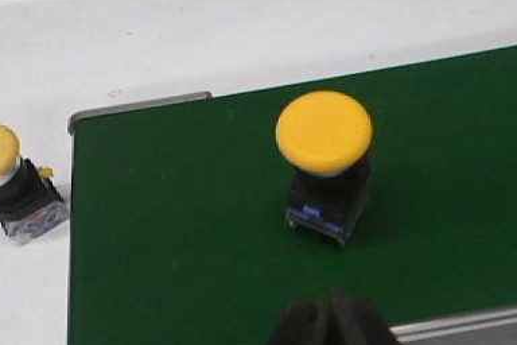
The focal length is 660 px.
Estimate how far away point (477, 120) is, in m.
0.35
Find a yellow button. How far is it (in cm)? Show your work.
Position in the image: (325, 128)
Endpoints: (276, 132), (372, 132)
Size in pixels = 372 - 276 = 96 px
Real size ≈ 3.8 cm
Depth = focal length × real size / size in pixels = 660 × 3.8 / 96 = 26.1 cm
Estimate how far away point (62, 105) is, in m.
0.46
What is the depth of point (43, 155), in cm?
43.7
